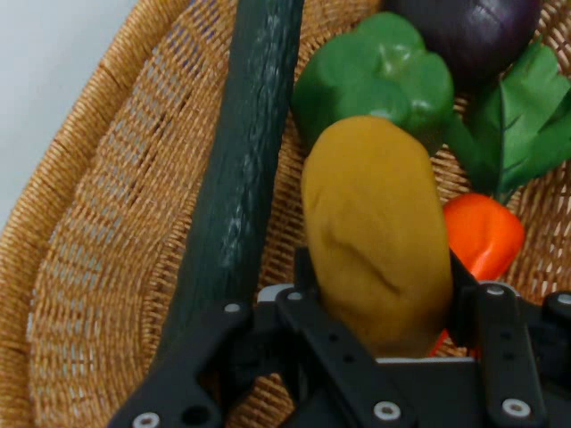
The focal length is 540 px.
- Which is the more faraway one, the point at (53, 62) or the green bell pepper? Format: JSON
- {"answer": "point at (53, 62)"}
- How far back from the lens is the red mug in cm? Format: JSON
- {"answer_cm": null}
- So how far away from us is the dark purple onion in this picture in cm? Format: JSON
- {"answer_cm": 26.5}
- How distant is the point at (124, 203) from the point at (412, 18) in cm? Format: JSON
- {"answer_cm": 18.4}
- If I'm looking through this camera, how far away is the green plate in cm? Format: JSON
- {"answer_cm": null}
